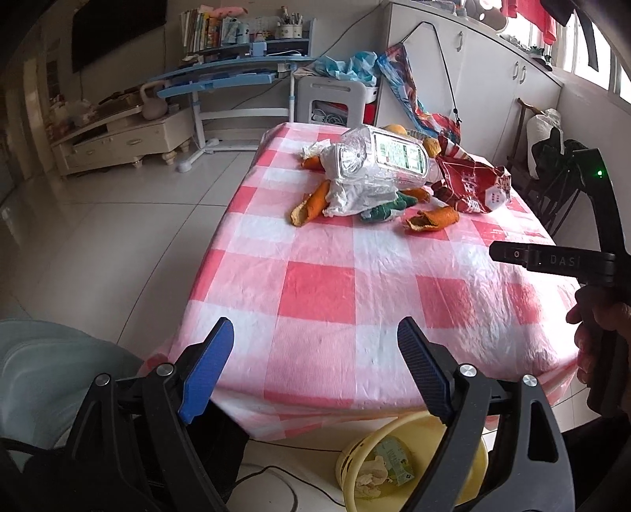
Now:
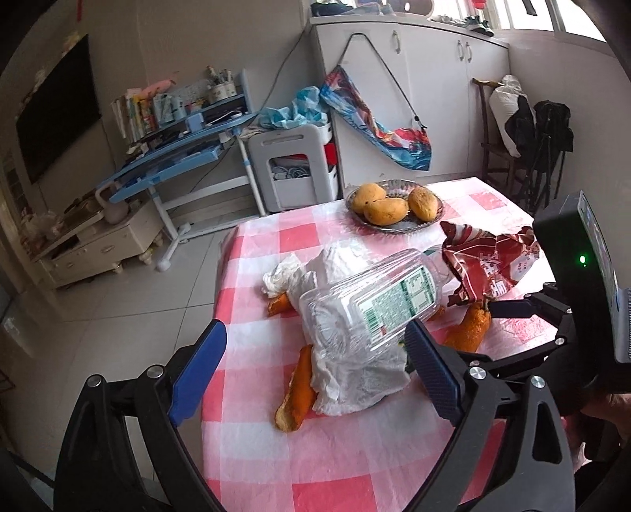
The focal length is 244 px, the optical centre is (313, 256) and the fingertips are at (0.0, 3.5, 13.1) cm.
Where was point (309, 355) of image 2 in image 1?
[328, 183]
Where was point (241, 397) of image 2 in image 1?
[265, 203]
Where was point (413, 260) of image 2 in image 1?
[415, 142]
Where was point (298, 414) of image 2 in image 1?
[312, 210]
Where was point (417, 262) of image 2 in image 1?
[416, 145]
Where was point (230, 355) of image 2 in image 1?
[264, 181]
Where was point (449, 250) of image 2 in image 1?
[441, 158]
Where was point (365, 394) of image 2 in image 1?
[363, 210]
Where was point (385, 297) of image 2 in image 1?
[392, 144]
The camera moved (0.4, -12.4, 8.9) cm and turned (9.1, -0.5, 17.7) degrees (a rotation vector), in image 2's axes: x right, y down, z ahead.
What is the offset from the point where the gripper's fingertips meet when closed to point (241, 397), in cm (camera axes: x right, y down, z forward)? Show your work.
In image 1: (265, 203)
Lens distortion: too large to triangulate
Estimated depth: about 18.2 cm
Right of the camera: about -6.4 cm
Down from the camera: about 12.6 cm
From the fingertips = (right, down, depth) - fingertips = (-6.4, 12.6, 18.2) - (0.0, 3.5, 13.1) = (-6.4, 9.1, 5.1) cm
Between the fingers? no
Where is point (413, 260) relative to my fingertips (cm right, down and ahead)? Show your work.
In image 1: (415, 142)
Lens distortion: too large to triangulate
Estimated depth: about 17.2 cm
Right of the camera: about 7.5 cm
Down from the camera: about 0.3 cm
From the fingertips = (right, down, depth) - fingertips = (7.5, 0.3, 17.2) - (0.0, 3.5, 13.1) = (7.5, -3.2, 4.1) cm
Between the fingers? no
